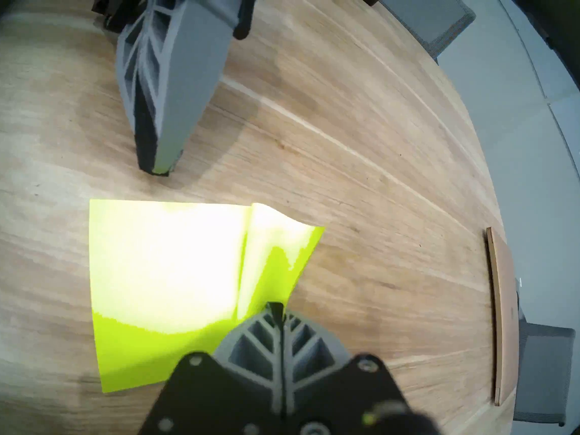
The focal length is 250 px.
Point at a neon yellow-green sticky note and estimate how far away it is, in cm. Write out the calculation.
Location: (181, 272)
Edge pixels: (91, 295), (287, 300)
Size in the image = √((287 - 91)² + (300 - 295)²) = 196 px
Actual size ≈ 9.0 cm
Depth = focal length · actual size / size in the image = 250 · 9.0 / 196 = 11.5 cm
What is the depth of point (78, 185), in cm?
9.3
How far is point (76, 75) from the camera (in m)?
0.10
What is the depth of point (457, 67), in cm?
192.7
